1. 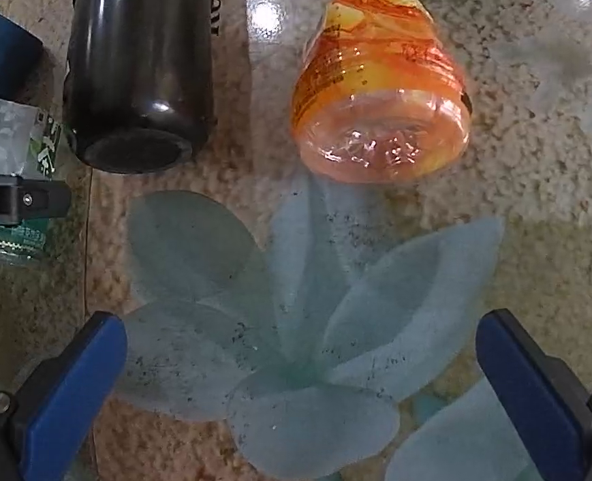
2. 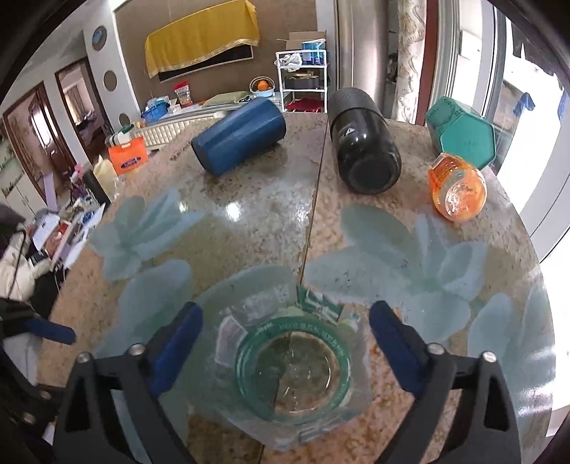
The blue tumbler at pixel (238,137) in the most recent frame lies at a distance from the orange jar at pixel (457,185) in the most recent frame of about 25 cm.
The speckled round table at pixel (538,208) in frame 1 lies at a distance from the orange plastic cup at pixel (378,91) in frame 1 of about 10 cm.
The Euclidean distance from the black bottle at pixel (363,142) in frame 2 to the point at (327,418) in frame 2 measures 22 cm.
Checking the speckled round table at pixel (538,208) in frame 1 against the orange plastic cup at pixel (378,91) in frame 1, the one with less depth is the orange plastic cup.
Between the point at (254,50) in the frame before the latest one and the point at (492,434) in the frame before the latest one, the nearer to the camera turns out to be the point at (492,434) in the frame before the latest one.
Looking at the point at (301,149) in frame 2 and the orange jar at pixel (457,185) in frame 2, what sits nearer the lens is the orange jar at pixel (457,185) in frame 2.
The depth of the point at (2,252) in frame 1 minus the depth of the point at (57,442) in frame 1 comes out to 10 cm.
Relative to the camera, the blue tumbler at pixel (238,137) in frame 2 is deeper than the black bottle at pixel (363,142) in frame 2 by 6 cm.
